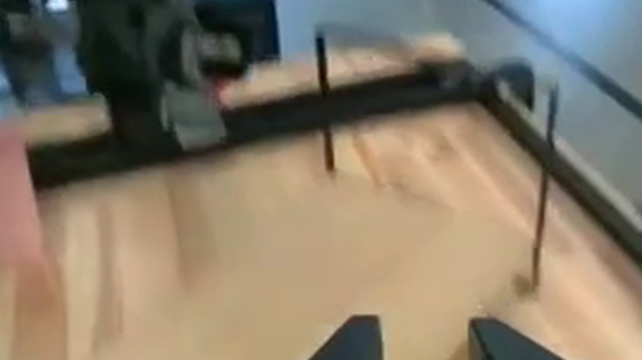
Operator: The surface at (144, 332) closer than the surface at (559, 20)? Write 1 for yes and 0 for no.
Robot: 1
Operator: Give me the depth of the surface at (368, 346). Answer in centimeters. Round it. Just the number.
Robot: 9
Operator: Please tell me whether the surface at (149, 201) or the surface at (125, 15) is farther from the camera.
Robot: surface at (149, 201)
